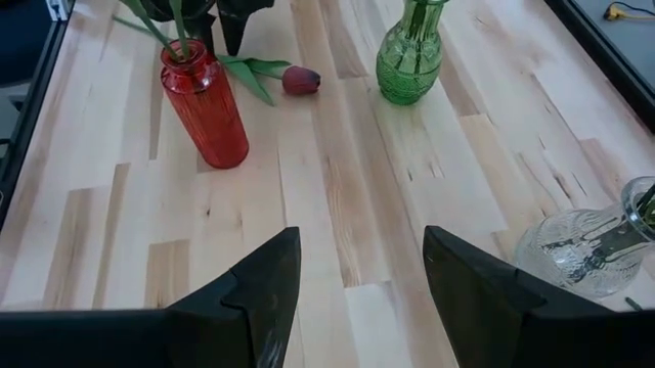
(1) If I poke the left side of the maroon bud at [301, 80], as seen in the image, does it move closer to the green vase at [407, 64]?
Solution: yes
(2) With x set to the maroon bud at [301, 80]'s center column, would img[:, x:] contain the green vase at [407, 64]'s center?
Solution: yes
